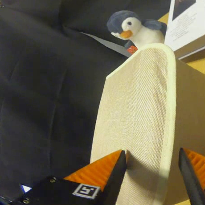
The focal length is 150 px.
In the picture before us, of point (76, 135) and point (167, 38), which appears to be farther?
point (76, 135)

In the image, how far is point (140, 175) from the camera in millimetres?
127

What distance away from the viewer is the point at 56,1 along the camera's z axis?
68.5 cm

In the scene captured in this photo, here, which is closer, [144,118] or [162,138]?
[162,138]

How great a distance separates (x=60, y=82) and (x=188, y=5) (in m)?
0.91

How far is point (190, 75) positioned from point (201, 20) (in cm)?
14.3

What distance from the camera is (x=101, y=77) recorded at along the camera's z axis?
41.59 inches

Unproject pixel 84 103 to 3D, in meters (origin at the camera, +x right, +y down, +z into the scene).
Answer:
(-0.128, 0.007, 1.022)

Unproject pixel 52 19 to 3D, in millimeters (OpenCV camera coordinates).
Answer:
(-445, -677, 900)

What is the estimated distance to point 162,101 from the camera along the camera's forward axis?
0.13 meters

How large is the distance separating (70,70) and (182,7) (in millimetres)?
860

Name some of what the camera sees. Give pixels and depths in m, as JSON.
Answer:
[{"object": "storage box", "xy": [193, 113], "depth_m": 0.163}, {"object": "plush penguin", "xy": [136, 29], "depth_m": 0.363}]

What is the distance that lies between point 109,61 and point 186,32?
865mm

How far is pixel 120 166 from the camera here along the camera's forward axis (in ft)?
0.40

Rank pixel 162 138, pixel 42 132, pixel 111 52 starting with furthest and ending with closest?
pixel 111 52 → pixel 42 132 → pixel 162 138

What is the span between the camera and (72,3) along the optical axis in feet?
2.30

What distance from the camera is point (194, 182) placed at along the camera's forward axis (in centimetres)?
6.9

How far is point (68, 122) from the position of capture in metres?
0.98
